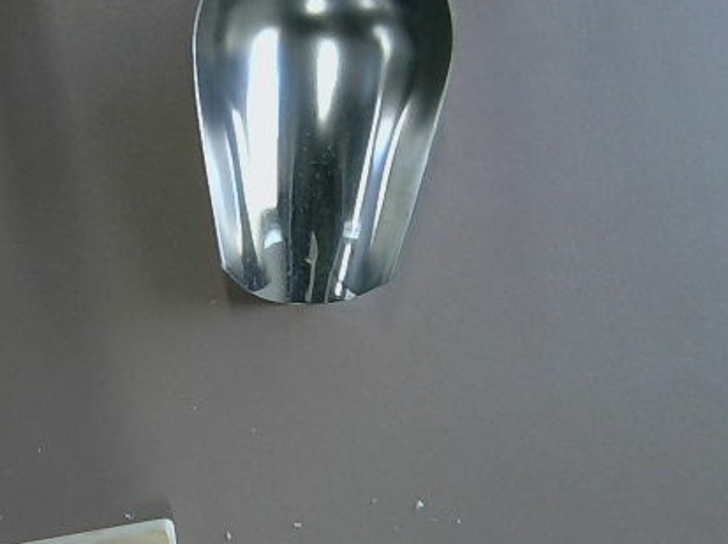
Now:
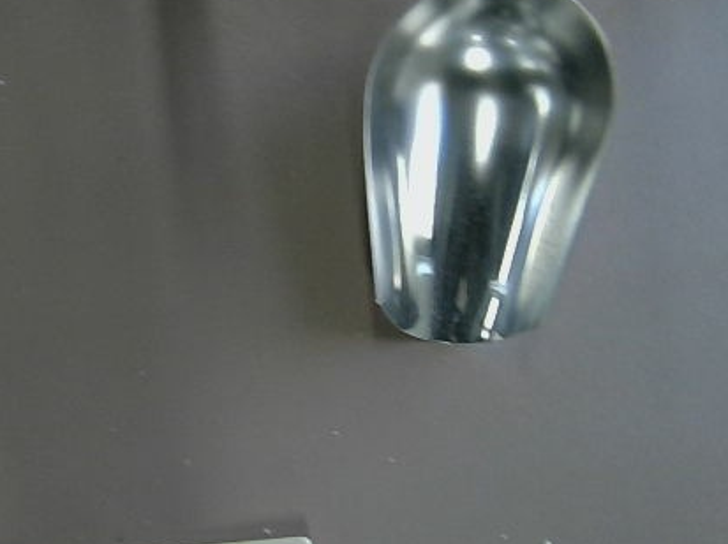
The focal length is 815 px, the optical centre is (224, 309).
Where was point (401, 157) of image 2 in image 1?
[236, 111]
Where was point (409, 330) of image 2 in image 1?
[260, 292]
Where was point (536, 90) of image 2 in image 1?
[378, 30]
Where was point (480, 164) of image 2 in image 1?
[323, 112]
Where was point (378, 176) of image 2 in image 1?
[214, 133]
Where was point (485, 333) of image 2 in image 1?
[340, 291]
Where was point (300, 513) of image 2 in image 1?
[161, 493]
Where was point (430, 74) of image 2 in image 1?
[265, 20]
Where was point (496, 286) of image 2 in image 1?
[348, 240]
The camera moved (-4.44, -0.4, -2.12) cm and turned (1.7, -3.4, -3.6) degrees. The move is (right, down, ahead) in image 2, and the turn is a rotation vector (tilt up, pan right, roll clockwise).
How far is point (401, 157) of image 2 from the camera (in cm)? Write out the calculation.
In image 1: (236, 111)
Lens distortion: small
Without the rotation = (236, 111) rotated by (-1.7, 3.4, 3.6) degrees = (296, 139)
Shift in x = 296 − 401 = -105 px
Pixels from centre = 296 − 224 = 72 px
Depth = (focal length × move right − pixels from centre × move ahead) / shift = (815 × (-4.44) − 72 × (-2.12)) / (-105) = (-3618.6 − (-152.64)) / (-105) = -3465.96 / (-105) = 33.0 cm
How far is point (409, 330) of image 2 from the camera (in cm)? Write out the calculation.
In image 1: (260, 292)
Lens distortion: small
Without the rotation = (260, 292) rotated by (-1.7, 3.4, 3.6) degrees = (309, 320)
Shift in x = 309 − 409 = -100 px
Pixels from centre = 309 − 224 = 85 px
Depth = (focal length × move right − pixels from centre × move ahead) / shift = (815 × (-4.44) − 85 × (-2.12)) / (-100) = (-3618.6 − (-180.2)) / (-100) = -3438.4 / (-100) = 34.4 cm
